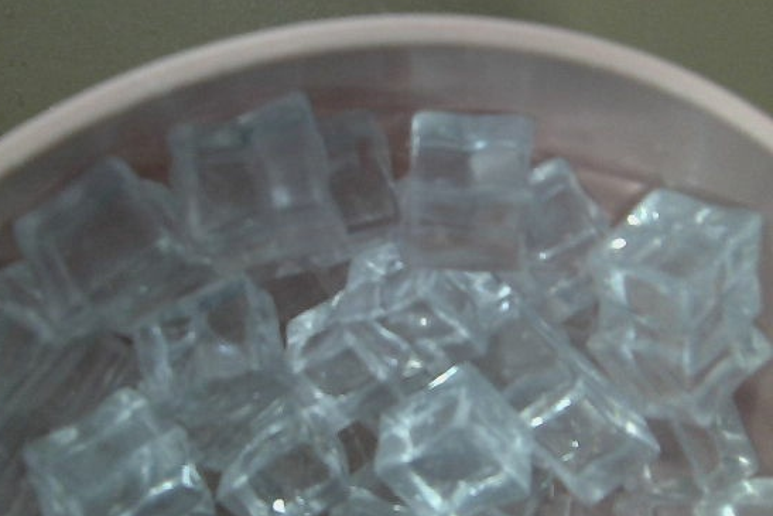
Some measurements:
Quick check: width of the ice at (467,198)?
Looks like 2.3 cm.
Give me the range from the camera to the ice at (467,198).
I'd estimate 11.8 cm.
